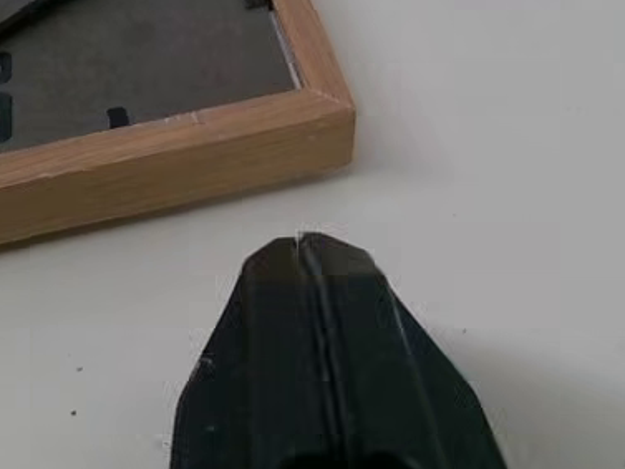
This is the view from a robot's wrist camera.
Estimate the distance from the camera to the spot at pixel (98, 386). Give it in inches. 4.8 inches
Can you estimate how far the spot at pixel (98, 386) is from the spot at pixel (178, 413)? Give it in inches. 2.5 inches
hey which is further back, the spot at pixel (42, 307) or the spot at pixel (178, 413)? the spot at pixel (42, 307)
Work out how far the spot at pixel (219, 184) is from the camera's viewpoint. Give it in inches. 5.6 inches
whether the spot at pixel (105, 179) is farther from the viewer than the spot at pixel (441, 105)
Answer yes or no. no
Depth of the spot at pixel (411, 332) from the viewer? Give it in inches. 2.9 inches
